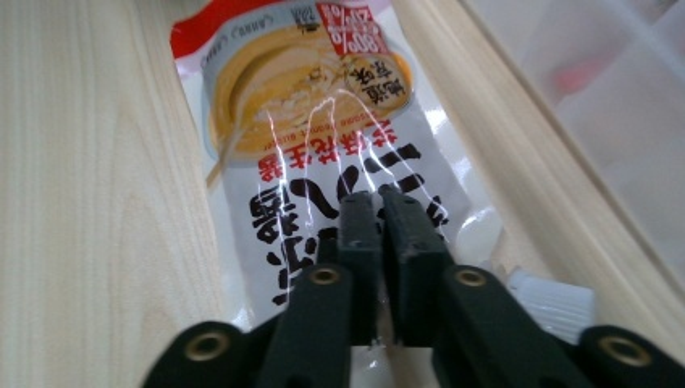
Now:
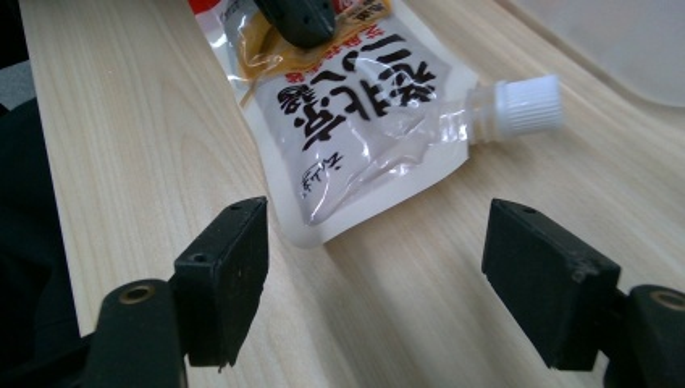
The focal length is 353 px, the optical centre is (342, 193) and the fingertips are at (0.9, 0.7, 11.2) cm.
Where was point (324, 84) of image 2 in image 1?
[310, 208]
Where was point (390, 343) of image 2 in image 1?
out of view
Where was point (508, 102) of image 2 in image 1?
[525, 300]
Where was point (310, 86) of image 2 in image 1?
[291, 196]
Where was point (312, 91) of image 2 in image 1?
[293, 210]
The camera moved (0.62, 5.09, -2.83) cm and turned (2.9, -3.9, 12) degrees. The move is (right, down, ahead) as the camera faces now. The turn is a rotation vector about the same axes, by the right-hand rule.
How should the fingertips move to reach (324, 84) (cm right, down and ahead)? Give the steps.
In image 1: (310, 208)
Lens distortion: small
With the camera's turn undone = (310, 208) rotated by (-2.9, 3.9, -12) degrees = (340, 230)
Shift in y = 230 − 84 = 146 px
Pixels from centre = 230 − 193 = 37 px
Depth = (focal length × move down − pixels from centre × move ahead) ÷ shift = (353 × 5.09 − 37 × (-2.83)) ÷ 146 = (1796.77 − (-104.71)) ÷ 146 = 1901.48 ÷ 146 = 13.0 cm
Right of the camera = (x − centre x) × depth ÷ focal length = (324 − 342) × 13.0 ÷ 353 = -0.7 cm
Down from the camera = (y − centre y) × depth ÷ focal length = (84 − 193) × 13.0 ÷ 353 = -4.0 cm
From the fingertips = (right, down, depth) − fingertips = (-0.7, -4.0, 13.0) − (0.9, 0.7, 11.2) = (-1.6, -4.7, 1.8) cm
Between the fingers? no
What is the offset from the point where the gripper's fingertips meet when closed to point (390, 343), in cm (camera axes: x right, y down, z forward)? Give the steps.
In image 1: out of view, so can't triangulate
Depth by eye ≈ 11.3 cm
Right of the camera = (x − centre x) × depth ÷ focal length = (390 − 342) × 11.3 ÷ 353 = 1.5 cm
Down from the camera = (y − centre y) × depth ÷ focal length = (343 − 193) × 11.3 ÷ 353 = 4.8 cm
From the fingertips = (right, down, depth) − fingertips = (1.5, 4.8, 11.3) − (0.9, 0.7, 11.2) = (0.6, 4.1, 0.1) cm
Between the fingers? no
